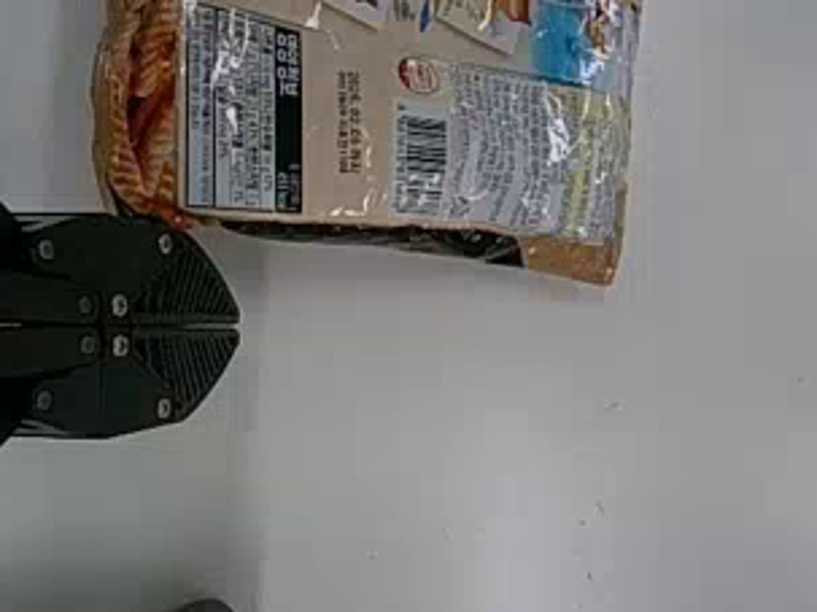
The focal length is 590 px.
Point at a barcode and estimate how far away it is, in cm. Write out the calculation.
Pixel: (424, 138)
Endpoints: (419, 213), (423, 116)
Span in pixels = √((423 - 419)² + (213 - 116)²) = 97 px
True span ≈ 3.4 cm
Depth = focal length × true span / span in pixels = 590 × 3.4 / 97 = 20.7 cm
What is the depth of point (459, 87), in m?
0.213
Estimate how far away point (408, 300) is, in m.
0.246
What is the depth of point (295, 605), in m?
0.236
